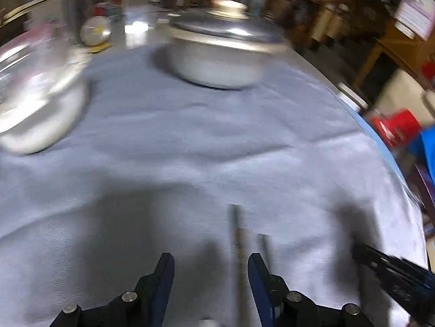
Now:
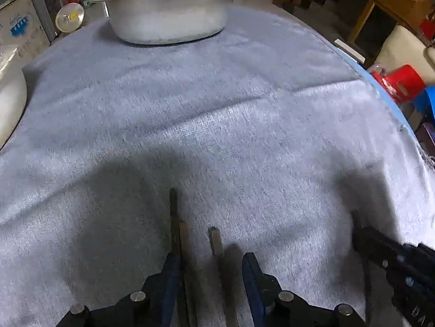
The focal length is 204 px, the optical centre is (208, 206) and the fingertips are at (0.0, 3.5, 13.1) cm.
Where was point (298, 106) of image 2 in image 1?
[316, 154]
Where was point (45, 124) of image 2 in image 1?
[110, 132]
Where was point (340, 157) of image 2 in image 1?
[343, 194]
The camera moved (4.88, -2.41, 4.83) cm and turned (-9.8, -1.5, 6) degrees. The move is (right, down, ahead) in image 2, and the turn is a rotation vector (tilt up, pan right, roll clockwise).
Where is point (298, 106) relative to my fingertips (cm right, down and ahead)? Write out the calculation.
In image 1: (316, 154)
Lens distortion: too large to triangulate
Depth by eye ~ 16.9 cm
Right of the camera ~ 8.8 cm
Down from the camera ~ -9.7 cm
From the fingertips = (right, down, depth) - fingertips = (8.8, -9.7, 16.9) - (0.0, 3.5, 13.1) = (8.8, -13.2, 3.8) cm
Would closing now pinch that exact spot? no
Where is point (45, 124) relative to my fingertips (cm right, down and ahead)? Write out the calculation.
In image 1: (110, 132)
Lens distortion: too large to triangulate
Depth by eye ~ 14.9 cm
Right of the camera ~ -17.1 cm
Down from the camera ~ -8.6 cm
From the fingertips = (right, down, depth) - fingertips = (-17.1, -8.6, 14.9) - (0.0, 3.5, 13.1) = (-17.1, -12.1, 1.8) cm
Would closing now pinch that exact spot? no
